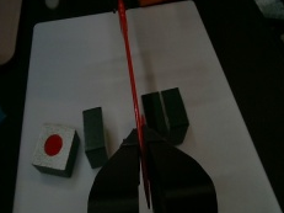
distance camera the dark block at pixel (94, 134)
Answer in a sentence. It's 186 mm away.
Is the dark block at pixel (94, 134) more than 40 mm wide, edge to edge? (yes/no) No
